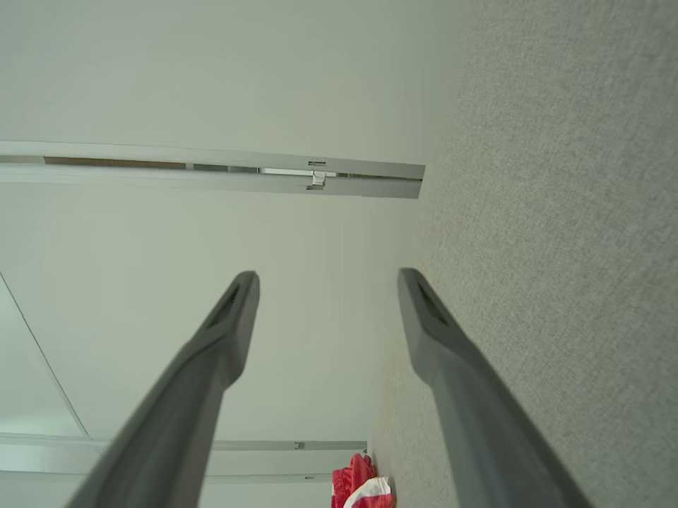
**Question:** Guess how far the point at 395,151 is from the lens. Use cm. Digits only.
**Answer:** 72.6

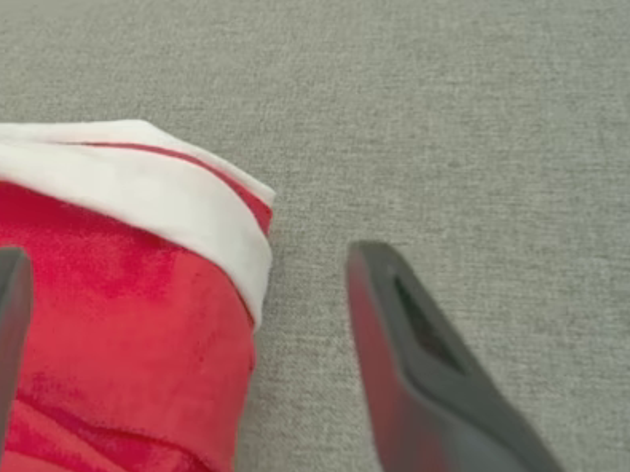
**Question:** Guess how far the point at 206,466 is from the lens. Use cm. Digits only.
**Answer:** 16.7

